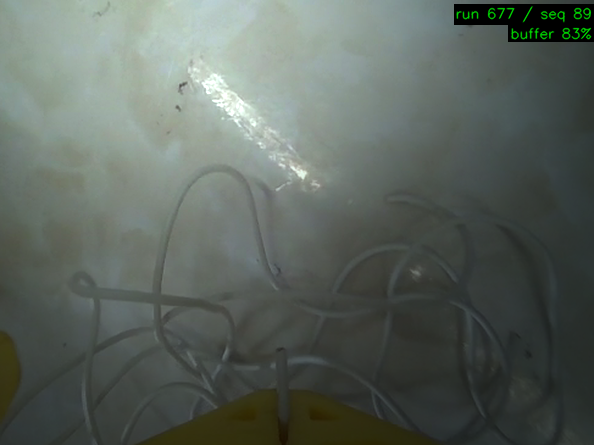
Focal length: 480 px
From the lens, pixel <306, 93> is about 13.3 centimetres away.
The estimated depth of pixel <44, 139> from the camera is 14.2 centimetres.
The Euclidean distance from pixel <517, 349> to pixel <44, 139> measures 14.8 centimetres.
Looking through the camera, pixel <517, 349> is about 12.8 centimetres away.
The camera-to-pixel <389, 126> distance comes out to 13.1 centimetres.
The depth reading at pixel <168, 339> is 14.0 centimetres.
